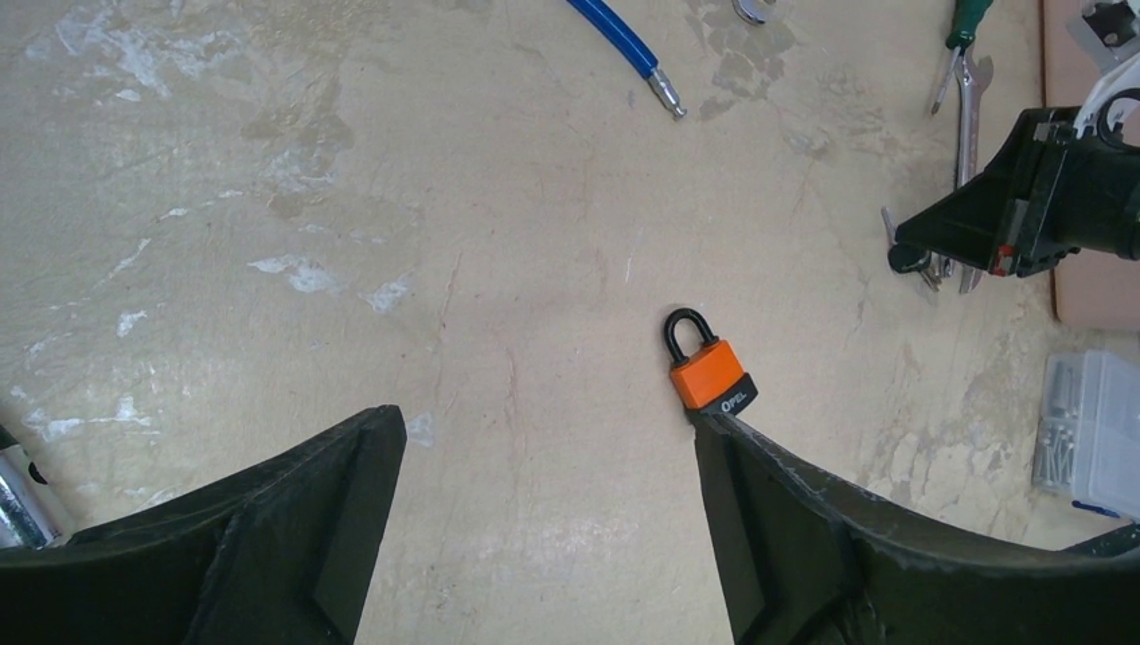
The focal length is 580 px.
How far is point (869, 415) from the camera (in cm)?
43.5
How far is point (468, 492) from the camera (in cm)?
30.3
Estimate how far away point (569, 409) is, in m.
0.330
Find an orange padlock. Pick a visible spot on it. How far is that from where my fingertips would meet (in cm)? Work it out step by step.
Where the fingertips would meet: pixel (547, 422), depth: about 14.8 cm
Orange padlock: pixel (714, 374), depth: about 34.9 cm
Ahead = object depth - fingertip depth = 34.9 - 14.8 = 20.1 cm
Right of the fingertips: about 9.0 cm
Down from the fingertips: about 0.4 cm
Straight-line distance = sqrt(ahead^2 + right^2 + down^2) = sqrt(20.1^2 + 9.0^2 + 0.4^2) = 22.0 cm
